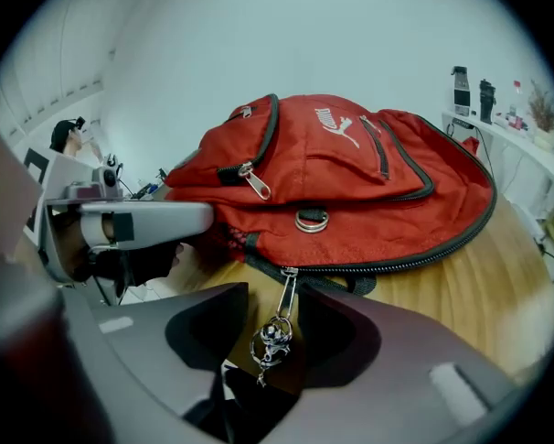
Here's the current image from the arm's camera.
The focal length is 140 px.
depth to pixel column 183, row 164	15.6 cm
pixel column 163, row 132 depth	107.4 cm
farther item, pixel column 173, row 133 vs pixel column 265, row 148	pixel column 173, row 133
